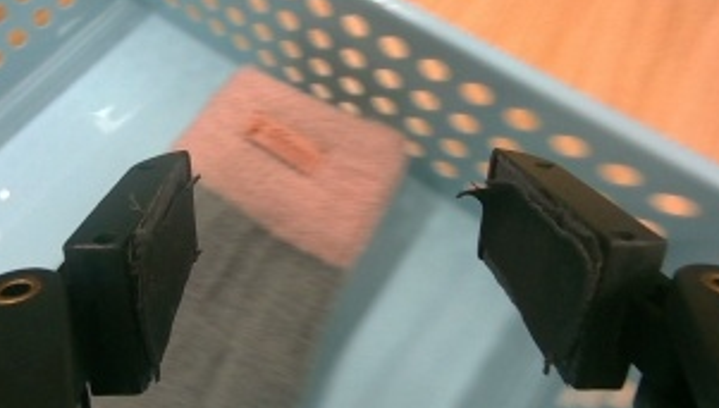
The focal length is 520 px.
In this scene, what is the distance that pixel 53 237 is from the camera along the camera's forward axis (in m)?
0.21

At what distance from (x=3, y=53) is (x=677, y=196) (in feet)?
0.88

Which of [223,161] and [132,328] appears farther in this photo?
[223,161]

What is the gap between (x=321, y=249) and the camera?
0.18 meters

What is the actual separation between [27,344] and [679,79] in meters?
0.28

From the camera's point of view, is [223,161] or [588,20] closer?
[223,161]

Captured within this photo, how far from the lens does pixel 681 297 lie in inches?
2.80

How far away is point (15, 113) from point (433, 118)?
7.79 inches

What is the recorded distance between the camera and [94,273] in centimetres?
6.8

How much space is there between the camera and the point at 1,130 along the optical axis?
22.9 centimetres

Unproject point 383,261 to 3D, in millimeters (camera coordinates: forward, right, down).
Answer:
(211, 9, 23)

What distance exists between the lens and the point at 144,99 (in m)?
0.24

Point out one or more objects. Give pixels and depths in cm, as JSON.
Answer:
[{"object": "cloth", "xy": [278, 258], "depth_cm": 18.0}, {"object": "basket", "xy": [541, 127], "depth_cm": 15.4}]

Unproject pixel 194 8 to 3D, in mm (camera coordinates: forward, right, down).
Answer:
(225, -74, -88)

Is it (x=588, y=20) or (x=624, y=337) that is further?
(x=588, y=20)

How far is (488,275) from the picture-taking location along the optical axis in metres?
0.21

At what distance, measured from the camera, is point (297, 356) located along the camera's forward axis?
0.582 ft

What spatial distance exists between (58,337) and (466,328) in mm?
165
